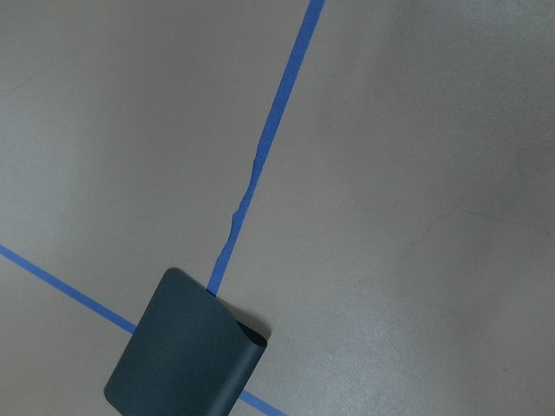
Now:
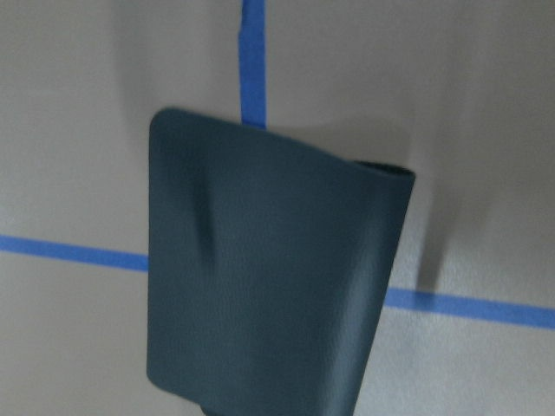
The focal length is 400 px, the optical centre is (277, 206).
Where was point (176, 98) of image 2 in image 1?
[182, 266]
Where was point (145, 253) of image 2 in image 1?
[135, 325]
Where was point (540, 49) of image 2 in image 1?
[327, 318]
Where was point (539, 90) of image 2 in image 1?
[324, 333]
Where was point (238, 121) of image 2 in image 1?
[204, 288]
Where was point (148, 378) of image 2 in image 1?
[103, 391]
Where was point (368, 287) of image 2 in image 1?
[231, 388]
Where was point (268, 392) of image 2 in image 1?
out of view
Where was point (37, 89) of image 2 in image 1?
[122, 231]
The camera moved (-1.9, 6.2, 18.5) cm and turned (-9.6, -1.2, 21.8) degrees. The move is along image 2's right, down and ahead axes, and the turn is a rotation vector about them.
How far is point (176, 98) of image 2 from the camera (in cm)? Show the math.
Match in image 1: (182, 266)
Lens distortion: small
Corrected for the turn = (182, 266) rotated by (9.6, 1.2, -21.8) degrees = (208, 229)
Shift in y = 229 - 98 = 131 px
Pixels from centre = 229 - 206 = 23 px
Depth = (focal length × move down - pixels from centre × move ahead) / shift = (400 × 6.2 - 23 × 18.5) / 131 = (2480 - 425.5) / 131 = 2054.5 / 131 = 15.7 cm
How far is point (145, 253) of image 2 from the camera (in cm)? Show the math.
Match in image 1: (135, 325)
Lens distortion: small
Corrected for the turn = (135, 325) rotated by (9.6, 1.2, -21.8) degrees = (189, 296)
Shift in x = 189 - 145 = 44 px
Pixels from centre = 189 - 277 = -88 px
Depth = (focal length × move right - pixels from centre × move ahead) / shift = (400 × (-1.9) - (-88) × 18.5) / 44 = (-760 - (-1628)) / 44 = 868 / 44 = 19.7 cm
